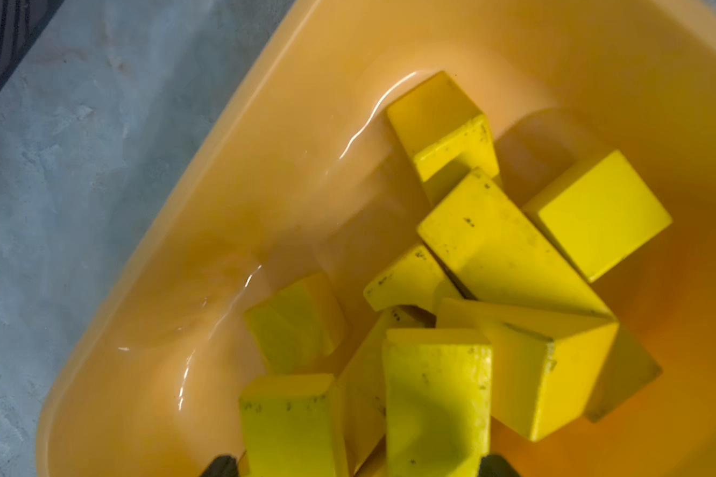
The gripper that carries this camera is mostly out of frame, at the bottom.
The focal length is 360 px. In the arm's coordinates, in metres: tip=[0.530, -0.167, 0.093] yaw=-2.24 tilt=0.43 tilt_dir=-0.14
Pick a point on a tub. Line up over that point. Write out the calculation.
Tub: pixel (573, 19)
Going straight down, the gripper lands at: (393, 361)
Gap right in the image: about 0.059 m
Gap up in the image: about 0.118 m
Image right, in the arm's axes = (cos(yaw), sin(yaw)) = (cos(-2.24), sin(-2.24)) = (-0.620, -0.784)
Image up, in the arm's axes = (-sin(yaw), cos(yaw)) = (0.784, -0.620)
Move = gap right * image right + gap up * image up = 0.059 * (-0.620, -0.784) + 0.118 * (0.784, -0.620) = (0.056, -0.119) m
Target = tip + move = (0.530, -0.167) + (0.056, -0.119) = (0.586, -0.286) m
Distance to move = sqrt(0.056^2 + (-0.119)^2) = 0.132 m
Lined up to begin with (within 0.02 m)? 0.132 >= 0.02, so no
